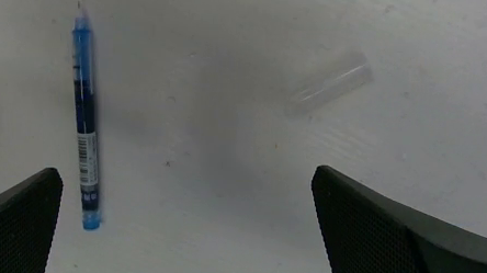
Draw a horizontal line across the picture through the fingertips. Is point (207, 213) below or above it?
Point (207, 213) appears below the fingertips in the picture.
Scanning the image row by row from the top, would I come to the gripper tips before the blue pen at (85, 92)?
No.
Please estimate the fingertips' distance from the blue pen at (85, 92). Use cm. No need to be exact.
Close to 9 cm.
